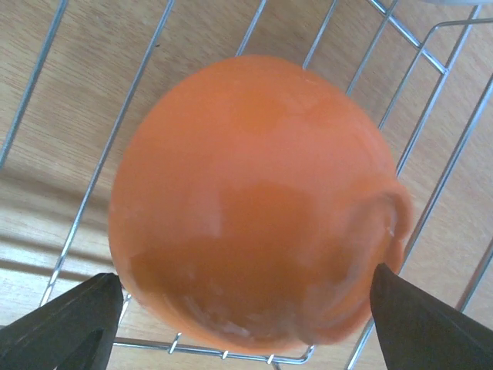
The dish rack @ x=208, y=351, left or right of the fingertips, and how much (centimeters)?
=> 2.3 centimeters to the left.
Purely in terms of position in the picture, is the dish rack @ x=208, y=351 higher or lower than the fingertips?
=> Lower.
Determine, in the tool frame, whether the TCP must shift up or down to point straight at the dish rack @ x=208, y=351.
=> Down.
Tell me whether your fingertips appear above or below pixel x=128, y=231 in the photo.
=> Below.
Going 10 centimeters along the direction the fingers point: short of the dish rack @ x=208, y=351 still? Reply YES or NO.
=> NO.
